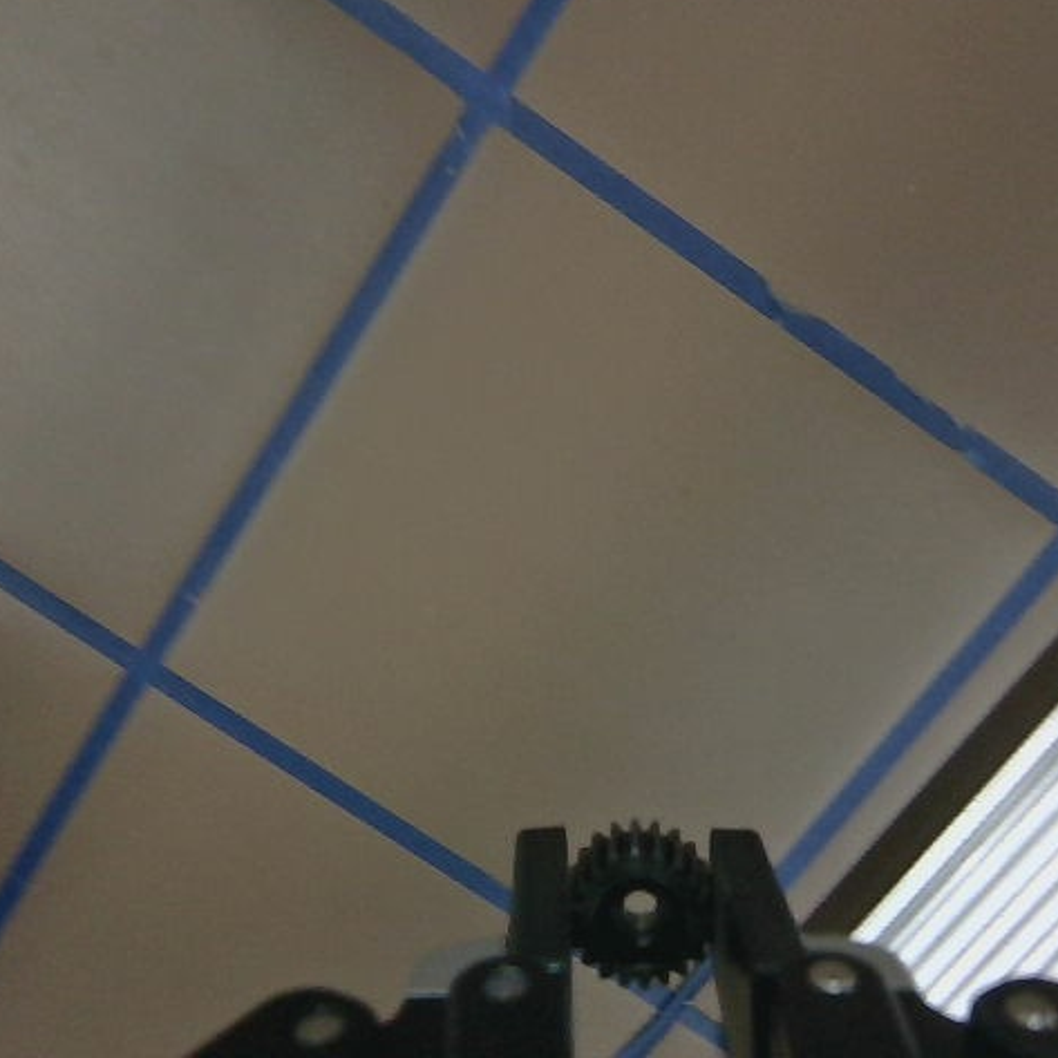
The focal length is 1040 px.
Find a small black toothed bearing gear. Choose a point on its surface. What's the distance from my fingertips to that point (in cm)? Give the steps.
Where the fingertips would meet: pixel (638, 895), depth ~ 16.0 cm
Small black toothed bearing gear: pixel (638, 880), depth ~ 15.0 cm
Ahead = object depth - fingertip depth = 15.0 - 16.0 = -1.0 cm
Right of the fingertips ~ -0.1 cm
Down from the fingertips ~ -0.6 cm
Total distance = sqrt(ahead**2 + right**2 + down**2) = sqrt((-1.0)**2 + (-0.1)**2 + (-0.6)**2) = 1.2 cm
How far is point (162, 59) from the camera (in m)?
0.34
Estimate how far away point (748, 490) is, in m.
0.36
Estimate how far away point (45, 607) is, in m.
0.39
